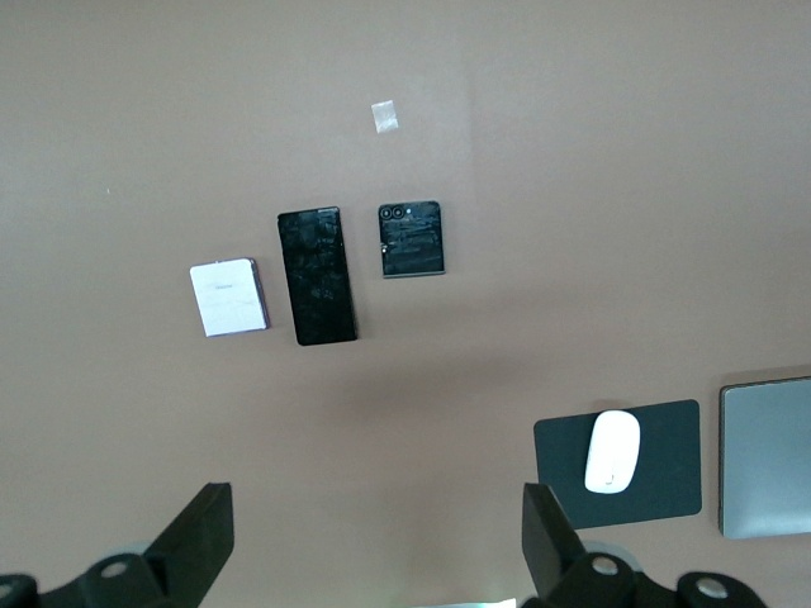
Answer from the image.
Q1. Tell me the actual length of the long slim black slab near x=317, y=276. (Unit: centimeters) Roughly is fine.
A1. Around 16 cm long.

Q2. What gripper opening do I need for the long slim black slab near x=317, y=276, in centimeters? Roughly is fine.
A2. About 7 cm, judging by the image.

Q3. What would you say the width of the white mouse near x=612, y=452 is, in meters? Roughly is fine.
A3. roughly 0.06 m

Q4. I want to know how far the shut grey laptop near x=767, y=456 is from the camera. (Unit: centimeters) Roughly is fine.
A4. Close to 62 cm.

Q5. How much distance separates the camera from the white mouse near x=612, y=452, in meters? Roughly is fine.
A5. It's roughly 0.61 m from the lens.

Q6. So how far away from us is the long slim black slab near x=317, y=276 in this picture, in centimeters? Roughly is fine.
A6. It's about 57 cm away.

